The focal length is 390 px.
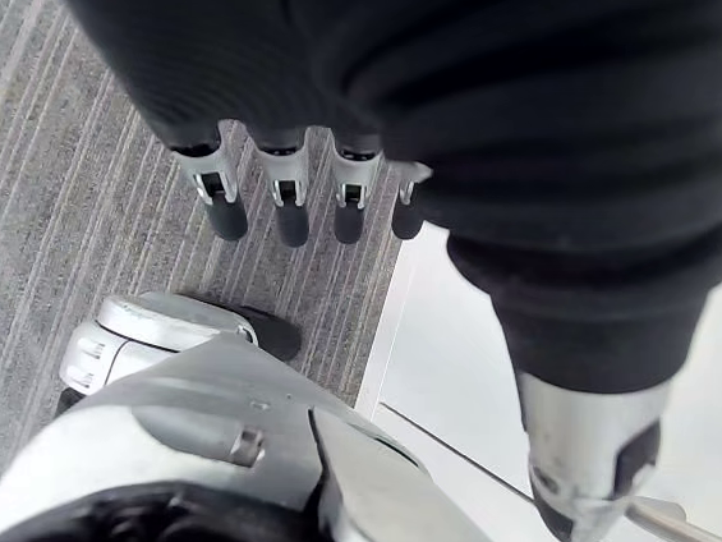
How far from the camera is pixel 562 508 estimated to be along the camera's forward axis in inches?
3.30

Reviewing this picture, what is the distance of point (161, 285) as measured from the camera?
53.4 cm

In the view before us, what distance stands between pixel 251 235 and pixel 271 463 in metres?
0.525

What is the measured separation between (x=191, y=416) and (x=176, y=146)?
8.9 centimetres

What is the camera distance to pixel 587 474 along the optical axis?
0.248ft

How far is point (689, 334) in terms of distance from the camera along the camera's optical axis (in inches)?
2.52

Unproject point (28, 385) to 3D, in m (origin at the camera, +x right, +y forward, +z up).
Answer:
(-0.406, 0.496, -0.141)

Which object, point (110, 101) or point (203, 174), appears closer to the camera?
point (203, 174)

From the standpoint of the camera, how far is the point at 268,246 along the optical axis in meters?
0.570

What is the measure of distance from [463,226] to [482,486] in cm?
28.2

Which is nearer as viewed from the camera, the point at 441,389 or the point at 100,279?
the point at 441,389

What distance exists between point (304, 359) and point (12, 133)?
463mm

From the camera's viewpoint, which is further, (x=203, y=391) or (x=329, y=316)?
(x=329, y=316)

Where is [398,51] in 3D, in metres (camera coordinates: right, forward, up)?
(0.005, 0.055, 0.031)

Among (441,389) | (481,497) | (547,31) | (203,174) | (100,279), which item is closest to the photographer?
(547,31)

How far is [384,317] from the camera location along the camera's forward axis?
59.4 centimetres

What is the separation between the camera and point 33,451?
0.078 metres

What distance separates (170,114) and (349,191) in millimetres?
88

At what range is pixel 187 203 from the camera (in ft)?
1.794

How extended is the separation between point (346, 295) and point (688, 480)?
46.2 centimetres

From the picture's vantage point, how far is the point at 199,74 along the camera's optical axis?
0.076 m

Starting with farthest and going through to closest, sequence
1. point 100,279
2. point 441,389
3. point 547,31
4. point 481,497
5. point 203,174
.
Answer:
point 100,279 → point 441,389 → point 481,497 → point 203,174 → point 547,31

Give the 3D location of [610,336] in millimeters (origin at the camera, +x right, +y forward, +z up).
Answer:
(40, 59, -11)
